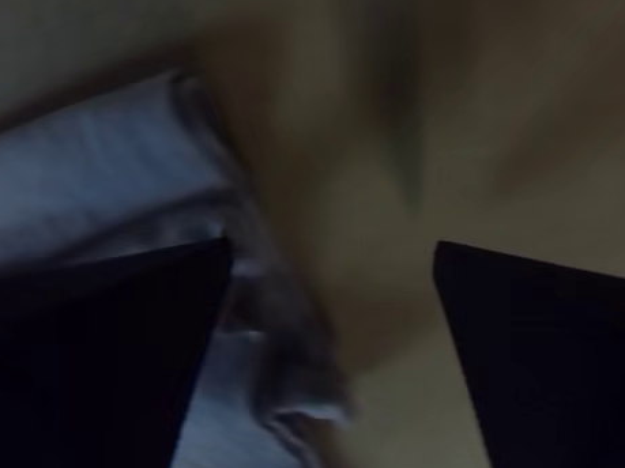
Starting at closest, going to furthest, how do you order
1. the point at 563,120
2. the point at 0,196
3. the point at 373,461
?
the point at 563,120, the point at 0,196, the point at 373,461

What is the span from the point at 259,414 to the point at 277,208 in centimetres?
7.8

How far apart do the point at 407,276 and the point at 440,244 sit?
0.085 feet

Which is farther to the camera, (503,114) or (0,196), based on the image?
(0,196)

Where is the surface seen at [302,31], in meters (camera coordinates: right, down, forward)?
(-0.003, -0.051, 0.110)

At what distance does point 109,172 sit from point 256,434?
10.8cm

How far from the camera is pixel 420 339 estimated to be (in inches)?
5.70

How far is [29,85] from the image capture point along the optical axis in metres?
0.122

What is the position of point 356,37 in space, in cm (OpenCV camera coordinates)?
(1.1, -4.9, 10.9)

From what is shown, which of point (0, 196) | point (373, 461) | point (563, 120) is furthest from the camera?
point (373, 461)

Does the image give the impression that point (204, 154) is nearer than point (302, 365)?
Yes

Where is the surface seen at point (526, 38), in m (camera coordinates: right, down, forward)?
(0.056, -0.049, 0.105)

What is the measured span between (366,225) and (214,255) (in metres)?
0.043

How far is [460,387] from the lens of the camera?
153mm

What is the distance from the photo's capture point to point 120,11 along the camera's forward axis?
4.38 inches

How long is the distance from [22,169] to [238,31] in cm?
8.4

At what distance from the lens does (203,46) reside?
0.373 feet

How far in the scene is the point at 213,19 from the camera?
0.363 feet

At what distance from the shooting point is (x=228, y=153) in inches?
4.86

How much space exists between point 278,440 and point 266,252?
0.080 meters

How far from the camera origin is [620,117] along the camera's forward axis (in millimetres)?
110

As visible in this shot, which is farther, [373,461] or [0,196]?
[373,461]

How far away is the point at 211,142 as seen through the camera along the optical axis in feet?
0.395
